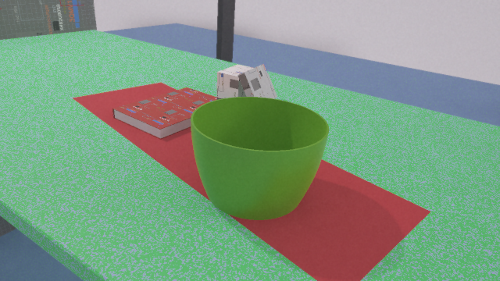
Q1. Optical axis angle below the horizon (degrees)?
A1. about 26 degrees

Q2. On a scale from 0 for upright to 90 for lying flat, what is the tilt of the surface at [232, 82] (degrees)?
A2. about 0 degrees

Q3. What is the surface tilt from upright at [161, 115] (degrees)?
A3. about 90 degrees

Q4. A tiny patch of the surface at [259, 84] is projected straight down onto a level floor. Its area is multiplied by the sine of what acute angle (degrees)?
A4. about 30 degrees

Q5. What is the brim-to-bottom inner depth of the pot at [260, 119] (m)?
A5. about 0.103 m

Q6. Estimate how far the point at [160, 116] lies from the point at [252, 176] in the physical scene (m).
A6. about 0.327 m

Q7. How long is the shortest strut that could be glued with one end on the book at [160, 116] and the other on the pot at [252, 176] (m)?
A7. about 0.136 m

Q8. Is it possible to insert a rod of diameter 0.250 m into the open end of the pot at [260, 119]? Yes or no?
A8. no

